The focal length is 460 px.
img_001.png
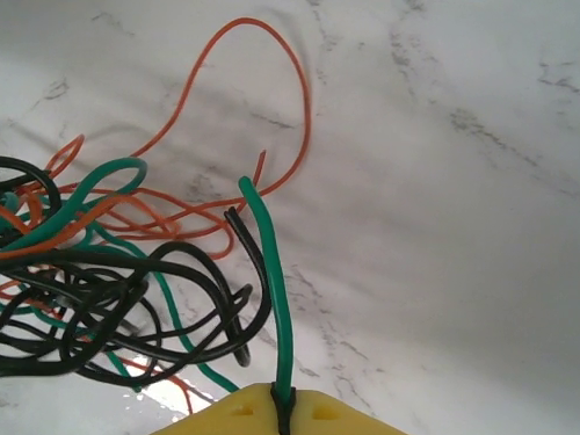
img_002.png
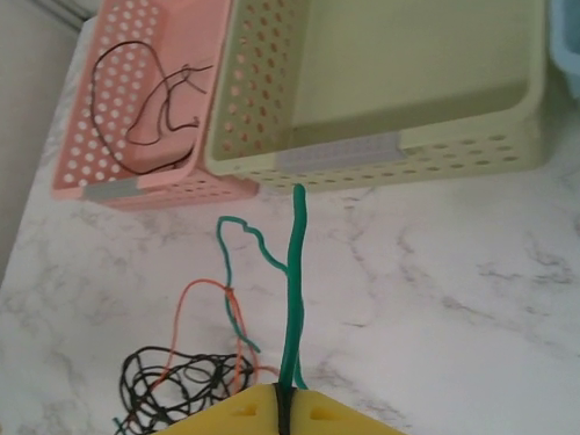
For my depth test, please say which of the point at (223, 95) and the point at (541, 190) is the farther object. The point at (223, 95).
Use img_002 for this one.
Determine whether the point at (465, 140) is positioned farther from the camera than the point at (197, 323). No.
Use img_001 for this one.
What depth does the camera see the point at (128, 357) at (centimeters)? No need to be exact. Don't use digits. Eighteen centimetres.
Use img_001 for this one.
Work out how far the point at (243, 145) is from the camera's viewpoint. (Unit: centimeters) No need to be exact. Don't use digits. Seventeen centimetres.
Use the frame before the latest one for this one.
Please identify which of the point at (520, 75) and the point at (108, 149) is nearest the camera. The point at (520, 75).
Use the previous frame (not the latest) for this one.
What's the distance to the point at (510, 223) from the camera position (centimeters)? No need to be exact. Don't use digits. Fourteen centimetres.
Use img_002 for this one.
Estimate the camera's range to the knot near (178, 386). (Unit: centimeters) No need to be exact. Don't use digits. Thirty-nine centimetres.
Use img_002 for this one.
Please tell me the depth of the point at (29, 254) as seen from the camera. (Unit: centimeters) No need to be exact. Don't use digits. Sixty-two centimetres.
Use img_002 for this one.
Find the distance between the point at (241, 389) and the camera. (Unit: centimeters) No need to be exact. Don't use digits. Thirty-five centimetres.
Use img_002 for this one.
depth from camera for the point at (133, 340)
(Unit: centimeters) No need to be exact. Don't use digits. Forty-four centimetres.
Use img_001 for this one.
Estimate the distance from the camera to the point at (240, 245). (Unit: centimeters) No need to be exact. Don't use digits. Seventeen centimetres.
